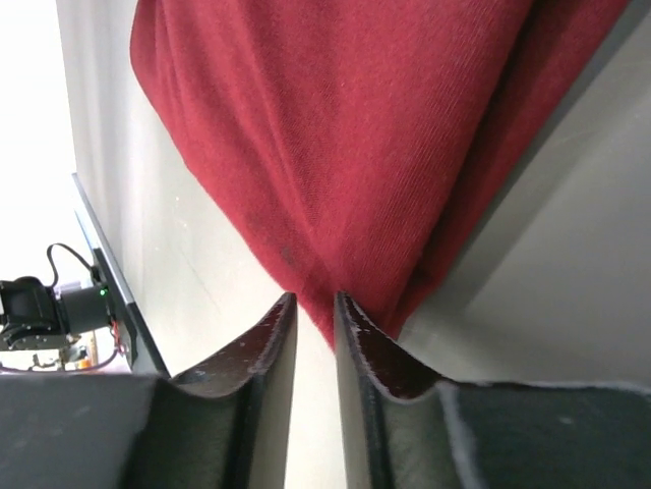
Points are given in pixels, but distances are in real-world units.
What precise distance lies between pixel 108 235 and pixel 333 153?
53.7 cm

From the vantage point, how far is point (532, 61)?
9.0 centimetres

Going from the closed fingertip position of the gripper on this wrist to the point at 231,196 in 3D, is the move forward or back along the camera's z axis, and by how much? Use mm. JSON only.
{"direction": "forward", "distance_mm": 35}

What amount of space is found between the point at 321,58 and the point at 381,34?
2.8cm

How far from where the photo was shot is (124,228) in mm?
468

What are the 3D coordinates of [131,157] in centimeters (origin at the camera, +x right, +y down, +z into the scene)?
(-18.7, -8.7, 38.3)

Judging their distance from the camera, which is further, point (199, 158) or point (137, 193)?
point (137, 193)

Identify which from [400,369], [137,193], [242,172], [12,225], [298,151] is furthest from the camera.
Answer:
[12,225]

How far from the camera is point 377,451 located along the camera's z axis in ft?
0.202

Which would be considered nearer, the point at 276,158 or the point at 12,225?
the point at 276,158

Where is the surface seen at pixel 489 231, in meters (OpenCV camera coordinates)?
(0.046, -0.005, 0.111)

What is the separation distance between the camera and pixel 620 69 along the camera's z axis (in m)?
0.081

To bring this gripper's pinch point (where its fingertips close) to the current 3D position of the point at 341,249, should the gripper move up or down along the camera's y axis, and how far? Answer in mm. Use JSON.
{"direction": "up", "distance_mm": 20}

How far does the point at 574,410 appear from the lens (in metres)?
0.032

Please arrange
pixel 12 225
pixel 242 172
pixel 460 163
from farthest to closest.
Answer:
pixel 12 225 > pixel 242 172 > pixel 460 163

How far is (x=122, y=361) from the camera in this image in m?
0.619

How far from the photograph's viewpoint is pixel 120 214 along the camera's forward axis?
1.551 ft

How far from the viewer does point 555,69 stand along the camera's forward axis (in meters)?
0.088

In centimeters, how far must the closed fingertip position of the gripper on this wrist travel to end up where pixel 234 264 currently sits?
11.1

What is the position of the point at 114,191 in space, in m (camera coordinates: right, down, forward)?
(-0.252, -0.068, 0.473)

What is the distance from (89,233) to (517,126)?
0.709m

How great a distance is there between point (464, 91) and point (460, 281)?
0.055 metres

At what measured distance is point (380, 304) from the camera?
0.423 ft

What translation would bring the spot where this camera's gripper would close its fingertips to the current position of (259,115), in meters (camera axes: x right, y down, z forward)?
(-0.023, -0.073, 0.010)

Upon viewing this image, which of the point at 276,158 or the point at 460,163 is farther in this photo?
the point at 276,158

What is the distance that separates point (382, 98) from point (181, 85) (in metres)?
0.122

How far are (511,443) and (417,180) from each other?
86 mm
